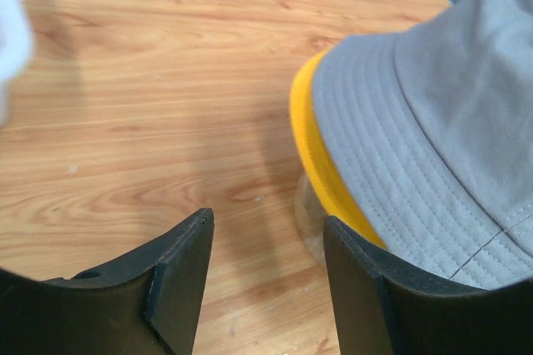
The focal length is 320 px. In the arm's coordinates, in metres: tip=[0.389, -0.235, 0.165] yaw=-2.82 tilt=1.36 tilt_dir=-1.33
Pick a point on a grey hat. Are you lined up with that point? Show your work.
Grey hat: at (446, 96)
Where the gripper would land if lowered straight down: (210, 274)
Error right in the image ≈ 0.079 m
Error up in the image ≈ 0.064 m
Image right, in the arm's axes = (cos(yaw), sin(yaw)) = (cos(-2.82), sin(-2.82)) = (-0.949, -0.316)
Image up, in the arm's axes = (-sin(yaw), cos(yaw)) = (0.316, -0.949)
Move = error right × image right + error up × image up = 0.079 × (-0.949, -0.316) + 0.064 × (0.316, -0.949) = (-0.055, -0.086) m
Target = tip + move = (0.389, -0.235) + (-0.055, -0.086) = (0.334, -0.321) m
Length of the move = √((-0.055)² + (-0.086)²) = 0.102 m
Lined up (within 0.02 m)? 0.102 ≥ 0.02, so no
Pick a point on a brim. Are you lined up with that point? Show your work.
Brim: at (435, 228)
Where the gripper would land if lowered straight down: (210, 274)
Error right in the image ≈ 0.086 m
Error up in the image ≈ 0.003 m
Image right, in the arm's axes = (cos(yaw), sin(yaw)) = (cos(-2.82), sin(-2.82)) = (-0.949, -0.316)
Image up, in the arm's axes = (-sin(yaw), cos(yaw)) = (0.316, -0.949)
Move = error right × image right + error up × image up = 0.086 × (-0.949, -0.316) + 0.003 × (0.316, -0.949) = (-0.081, -0.030) m
Target = tip + move = (0.389, -0.235) + (-0.081, -0.030) = (0.308, -0.265) m
Length of the move = √((-0.081)² + (-0.030)²) = 0.086 m
Lined up (within 0.02 m)? 0.086 ≥ 0.02, so no
